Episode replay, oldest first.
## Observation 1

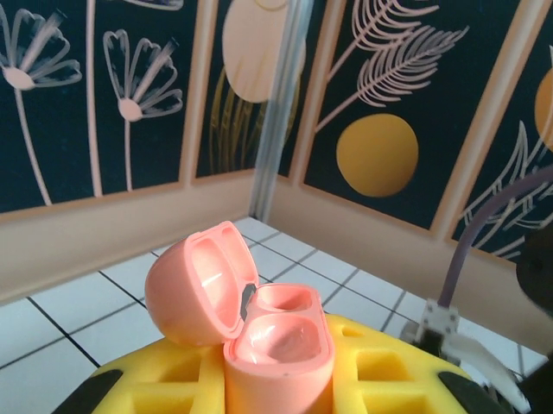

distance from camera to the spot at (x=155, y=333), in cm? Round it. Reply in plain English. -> The spot at (x=155, y=333) lies at roughly 44 centimetres from the camera.
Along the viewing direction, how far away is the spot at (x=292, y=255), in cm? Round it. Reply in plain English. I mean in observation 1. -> The scene depth at the spot at (x=292, y=255) is 72 centimetres.
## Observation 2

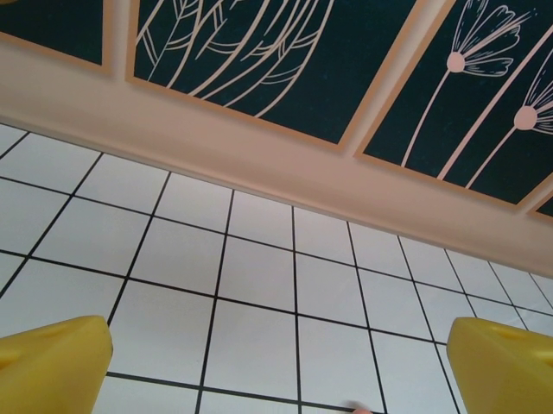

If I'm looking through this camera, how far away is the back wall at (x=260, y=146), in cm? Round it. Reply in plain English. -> The distance between the lens and the back wall at (x=260, y=146) is 53 centimetres.
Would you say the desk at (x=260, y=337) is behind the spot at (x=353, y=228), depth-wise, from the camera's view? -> No.
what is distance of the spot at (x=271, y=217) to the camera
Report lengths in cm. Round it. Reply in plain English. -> The scene depth at the spot at (x=271, y=217) is 52 centimetres.
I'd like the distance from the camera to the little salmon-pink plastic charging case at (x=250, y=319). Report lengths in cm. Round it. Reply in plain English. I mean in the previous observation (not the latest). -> The camera is separated from the little salmon-pink plastic charging case at (x=250, y=319) by 8 centimetres.
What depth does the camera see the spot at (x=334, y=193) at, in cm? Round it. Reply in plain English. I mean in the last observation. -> The estimated depth of the spot at (x=334, y=193) from the camera is 59 centimetres.
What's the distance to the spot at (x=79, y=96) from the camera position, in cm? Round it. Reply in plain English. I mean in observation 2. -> Seen from the camera, the spot at (x=79, y=96) lies at a depth of 48 centimetres.
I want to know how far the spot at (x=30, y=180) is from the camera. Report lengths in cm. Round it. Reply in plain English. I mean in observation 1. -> The camera is separated from the spot at (x=30, y=180) by 44 centimetres.
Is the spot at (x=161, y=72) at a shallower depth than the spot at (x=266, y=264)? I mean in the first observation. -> Yes.
